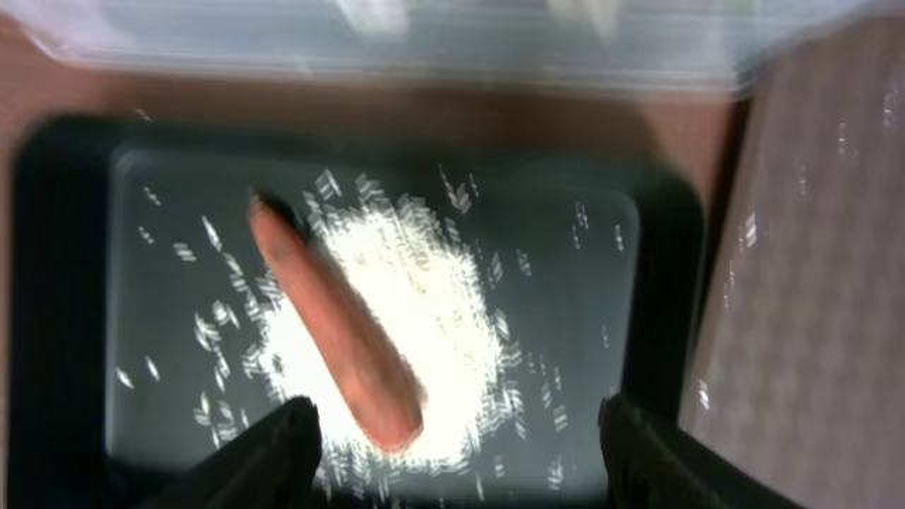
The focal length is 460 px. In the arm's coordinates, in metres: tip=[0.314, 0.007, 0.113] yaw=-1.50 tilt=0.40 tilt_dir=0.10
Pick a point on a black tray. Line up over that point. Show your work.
Black tray: pixel (105, 440)
Going straight down, the gripper lands at: (457, 311)
Offset right in the image: about -0.174 m
Offset up in the image: about -0.067 m
Image right, in the arm's axes = (cos(yaw), sin(yaw)) = (cos(-1.50), sin(-1.50)) = (0.071, -0.997)
Image up, in the arm's axes = (-sin(yaw), cos(yaw)) = (0.997, 0.071)
Move = offset right * image right + offset up * image up = -0.174 * (0.071, -0.997) + (-0.067) * (0.997, 0.071) = (-0.079, 0.169) m
New position = tip + move = (0.314, 0.007) + (-0.079, 0.169) = (0.235, 0.176) m
Distance to move = sqrt((-0.079)^2 + 0.169^2) = 0.187 m
Lined up to begin with (within 0.02 m)? 0.187 >= 0.02, so no
